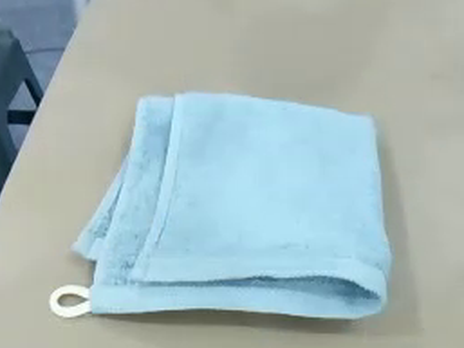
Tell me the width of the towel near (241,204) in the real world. roughly 0.196 m
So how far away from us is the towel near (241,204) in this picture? 0.456 m.
